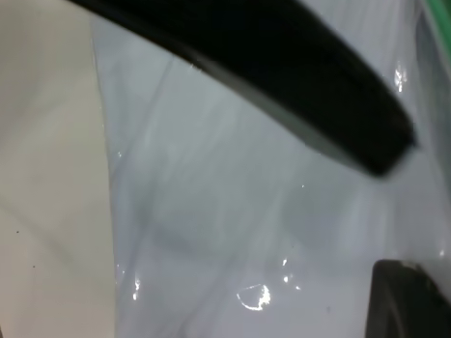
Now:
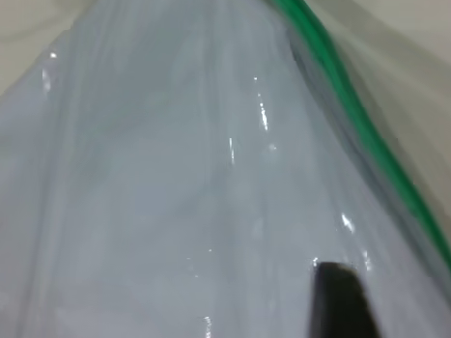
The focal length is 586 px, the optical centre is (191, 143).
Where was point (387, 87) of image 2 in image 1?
out of view
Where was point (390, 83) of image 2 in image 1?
out of view
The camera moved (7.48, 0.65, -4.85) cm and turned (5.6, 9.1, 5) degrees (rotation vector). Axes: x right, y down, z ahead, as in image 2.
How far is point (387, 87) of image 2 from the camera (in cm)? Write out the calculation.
Match in image 1: out of view, so can't triangulate
Depth by eye ≈ 23.0 cm
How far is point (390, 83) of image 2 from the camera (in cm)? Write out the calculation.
Match in image 1: out of view, so can't triangulate
Depth by eye ≈ 23.0 cm
